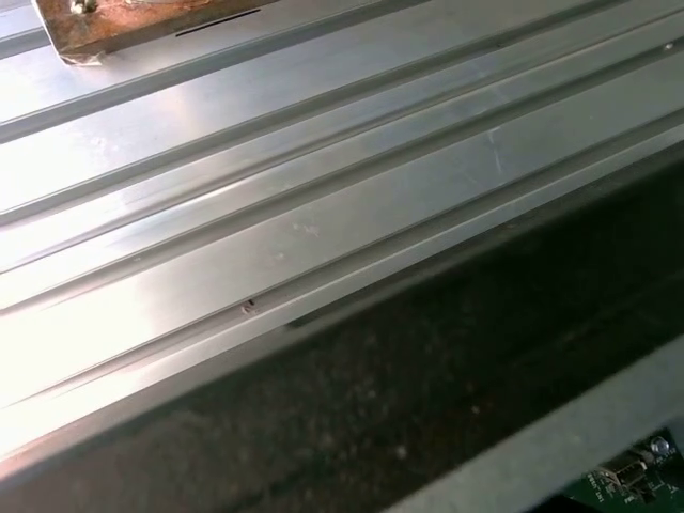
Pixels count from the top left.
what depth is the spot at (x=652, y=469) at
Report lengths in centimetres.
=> 19cm
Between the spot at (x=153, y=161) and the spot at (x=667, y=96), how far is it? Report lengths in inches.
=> 11in
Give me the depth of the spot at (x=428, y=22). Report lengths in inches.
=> 9in
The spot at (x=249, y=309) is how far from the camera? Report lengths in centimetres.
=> 20cm
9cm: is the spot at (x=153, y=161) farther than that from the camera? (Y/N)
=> Y
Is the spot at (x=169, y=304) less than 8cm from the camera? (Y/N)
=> N
